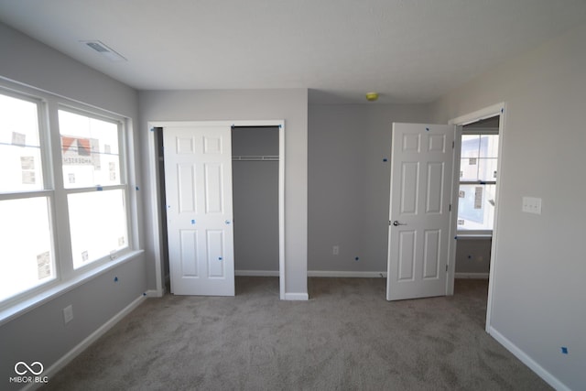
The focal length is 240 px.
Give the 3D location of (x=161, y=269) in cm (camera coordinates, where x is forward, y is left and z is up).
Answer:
(310, 167, -94)

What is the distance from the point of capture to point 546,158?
6.07 ft

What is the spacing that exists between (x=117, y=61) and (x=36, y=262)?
5.82ft

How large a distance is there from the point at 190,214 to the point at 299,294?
1.67 meters

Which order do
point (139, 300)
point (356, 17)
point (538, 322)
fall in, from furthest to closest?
1. point (139, 300)
2. point (538, 322)
3. point (356, 17)

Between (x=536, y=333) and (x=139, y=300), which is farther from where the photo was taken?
(x=139, y=300)

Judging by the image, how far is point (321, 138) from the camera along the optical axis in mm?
3582

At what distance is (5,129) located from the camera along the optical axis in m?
1.69

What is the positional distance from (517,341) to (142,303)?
3.82 meters

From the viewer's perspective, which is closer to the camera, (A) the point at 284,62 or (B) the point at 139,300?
(A) the point at 284,62

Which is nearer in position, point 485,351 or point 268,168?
point 485,351

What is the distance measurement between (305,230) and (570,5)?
2.62 metres

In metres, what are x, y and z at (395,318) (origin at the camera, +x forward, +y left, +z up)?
(2.63, -1.10, -1.33)

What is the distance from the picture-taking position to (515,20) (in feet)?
5.16

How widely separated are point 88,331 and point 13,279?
0.80 m

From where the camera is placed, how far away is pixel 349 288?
3.33m

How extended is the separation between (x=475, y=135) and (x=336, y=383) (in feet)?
12.3

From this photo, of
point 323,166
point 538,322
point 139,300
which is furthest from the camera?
point 323,166

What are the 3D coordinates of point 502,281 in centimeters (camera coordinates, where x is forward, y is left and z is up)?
(224, -193, -79)

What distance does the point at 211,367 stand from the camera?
1.95 m

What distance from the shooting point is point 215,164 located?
2.95 m

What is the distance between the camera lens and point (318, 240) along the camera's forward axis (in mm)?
3715

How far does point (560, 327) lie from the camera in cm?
175
